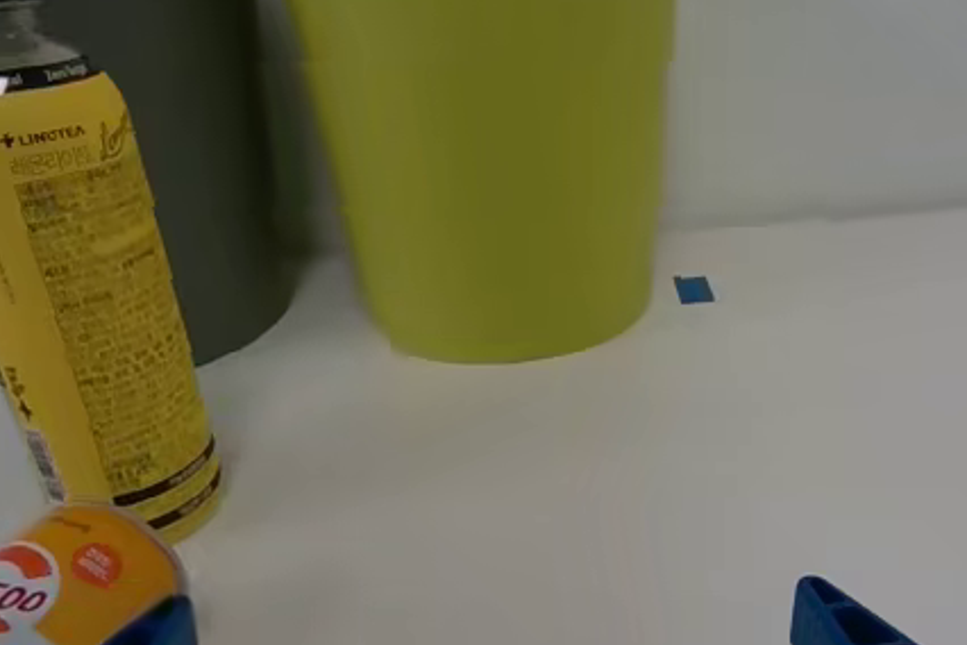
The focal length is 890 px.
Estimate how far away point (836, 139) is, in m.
0.568
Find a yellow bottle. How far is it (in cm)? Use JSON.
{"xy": [57, 244], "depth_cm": 26.9}
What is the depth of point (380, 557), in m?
0.311
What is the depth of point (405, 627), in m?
0.278
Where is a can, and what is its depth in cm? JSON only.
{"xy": [62, 587], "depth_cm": 23.3}
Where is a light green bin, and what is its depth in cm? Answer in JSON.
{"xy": [486, 62], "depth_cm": 36.5}
